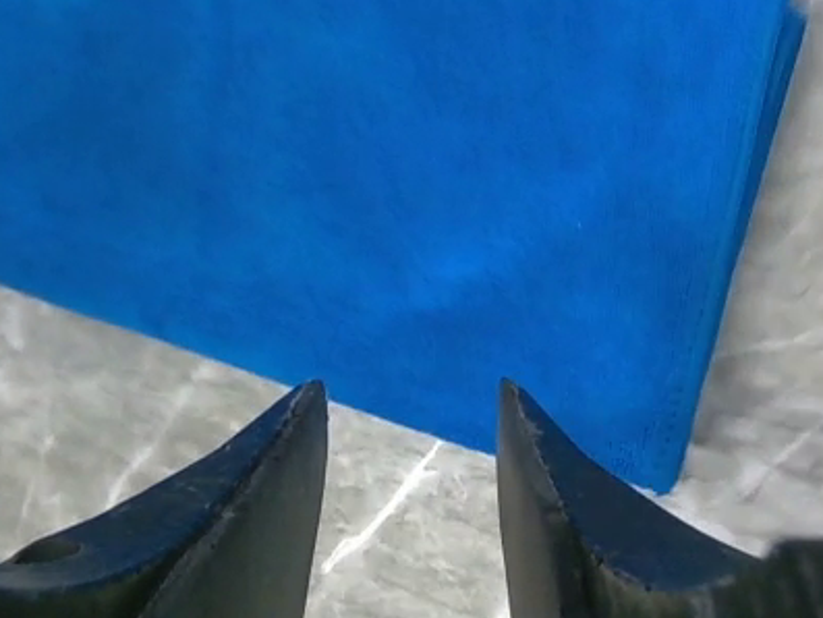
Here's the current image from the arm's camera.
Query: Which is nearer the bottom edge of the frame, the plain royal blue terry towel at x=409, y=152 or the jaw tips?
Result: The jaw tips
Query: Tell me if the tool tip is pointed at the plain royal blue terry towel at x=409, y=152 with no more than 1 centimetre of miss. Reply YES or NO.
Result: NO
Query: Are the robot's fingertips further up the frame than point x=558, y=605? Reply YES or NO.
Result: YES
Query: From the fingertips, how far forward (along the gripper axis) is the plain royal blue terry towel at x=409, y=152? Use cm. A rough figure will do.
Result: Roughly 10 centimetres
